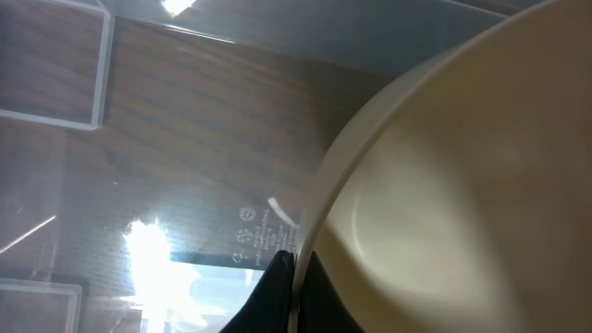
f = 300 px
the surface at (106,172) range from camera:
0.185 m.
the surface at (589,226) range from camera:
0.146 m.
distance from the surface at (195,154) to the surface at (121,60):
0.071 m.
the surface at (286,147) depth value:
0.196 m.
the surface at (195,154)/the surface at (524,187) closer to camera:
The surface at (524,187).
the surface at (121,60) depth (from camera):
0.179 m.
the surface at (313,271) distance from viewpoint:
0.079 m.
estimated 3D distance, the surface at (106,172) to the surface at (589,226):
0.265 m.
